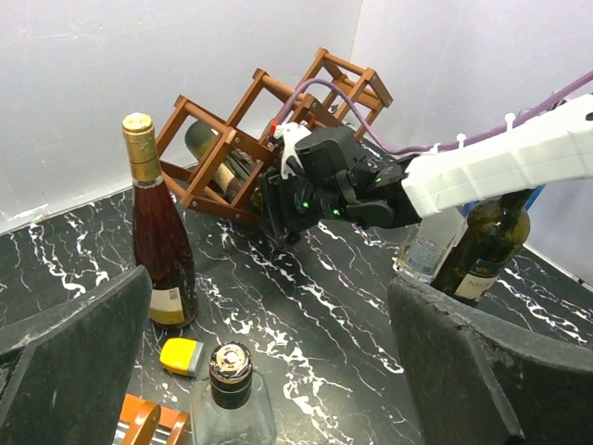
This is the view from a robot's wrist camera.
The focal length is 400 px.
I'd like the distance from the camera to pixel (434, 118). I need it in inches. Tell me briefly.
34.4 inches from the camera.
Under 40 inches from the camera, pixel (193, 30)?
Yes.
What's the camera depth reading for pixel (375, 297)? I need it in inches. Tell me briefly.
Approximately 25.7 inches.
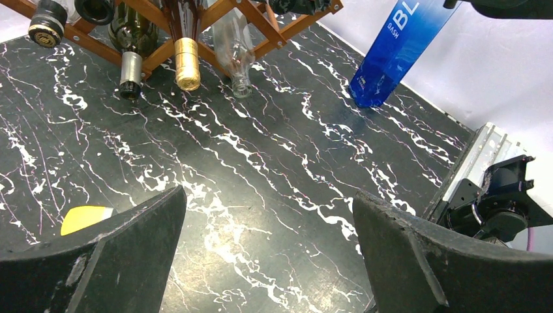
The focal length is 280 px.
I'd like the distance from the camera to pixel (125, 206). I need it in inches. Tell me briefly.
14.8 inches from the camera.
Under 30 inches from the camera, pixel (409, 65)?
Yes.
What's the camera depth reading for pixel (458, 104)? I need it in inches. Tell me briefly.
Approximately 24.4 inches.
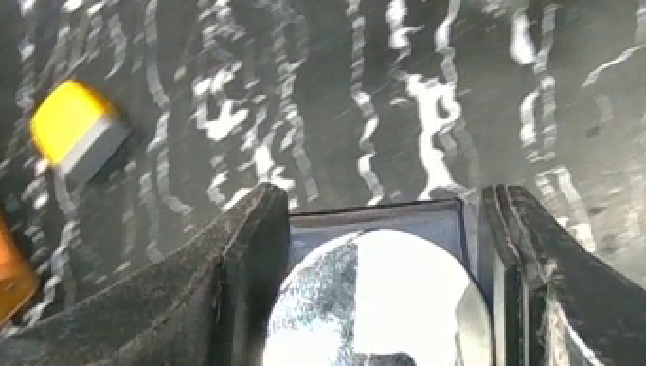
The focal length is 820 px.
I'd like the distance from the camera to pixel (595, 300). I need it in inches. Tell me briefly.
3.4 inches from the camera.
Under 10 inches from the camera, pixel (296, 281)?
Yes.
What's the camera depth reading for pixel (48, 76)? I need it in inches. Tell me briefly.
Approximately 22.0 inches.
